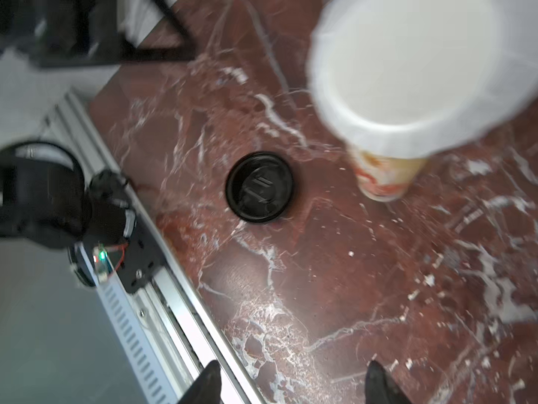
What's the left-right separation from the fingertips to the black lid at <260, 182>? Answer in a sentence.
Measured sideways from the fingers, the position of the black lid at <260, 182> is 4.3 cm to the left.
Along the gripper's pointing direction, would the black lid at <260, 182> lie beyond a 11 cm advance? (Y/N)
Y.
